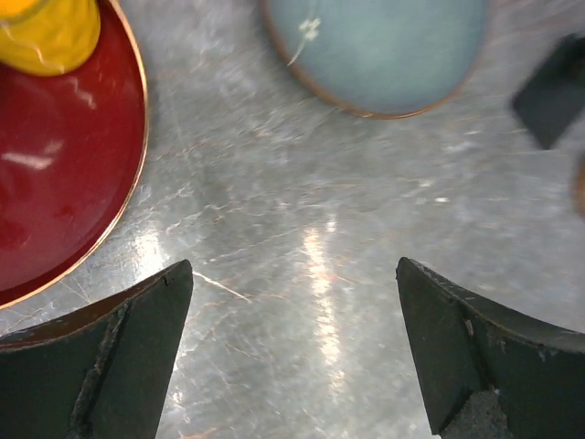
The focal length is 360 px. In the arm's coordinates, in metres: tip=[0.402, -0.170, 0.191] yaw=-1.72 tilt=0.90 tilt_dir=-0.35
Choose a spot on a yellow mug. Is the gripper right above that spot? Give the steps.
Yellow mug: at (49, 37)
Going straight down, the gripper lands at: (250, 241)
Error right in the image: about -0.128 m
Error up in the image: about 0.131 m
Image right, in the arm's axes = (cos(yaw), sin(yaw)) = (cos(-1.72), sin(-1.72)) = (-0.149, -0.989)
Image up, in the arm's axes = (-sin(yaw), cos(yaw)) = (0.989, -0.149)
Move = error right * image right + error up * image up = -0.128 * (-0.149, -0.989) + 0.131 * (0.989, -0.149) = (0.149, 0.107) m
Goal = tip + move = (0.402, -0.170) + (0.149, 0.107) = (0.551, -0.063) m
Distance to move = sqrt(0.149^2 + 0.107^2) = 0.183 m
Lined up (within 0.02 m)? 0.183 >= 0.02, so no
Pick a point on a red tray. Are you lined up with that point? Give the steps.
Red tray: at (74, 128)
Going straight down, the gripper lands at: (250, 241)
Error right in the image: about -0.136 m
Error up in the image: about 0.091 m
Image right, in the arm's axes = (cos(yaw), sin(yaw)) = (cos(-1.72), sin(-1.72)) = (-0.149, -0.989)
Image up, in the arm's axes = (-sin(yaw), cos(yaw)) = (0.989, -0.149)
Move = error right * image right + error up * image up = -0.136 * (-0.149, -0.989) + 0.091 * (0.989, -0.149) = (0.110, 0.121) m
Goal = tip + move = (0.402, -0.170) + (0.110, 0.121) = (0.512, -0.049) m
Distance to move = sqrt(0.110^2 + 0.121^2) = 0.164 m
Lined up (within 0.02 m)? 0.164 >= 0.02, so no
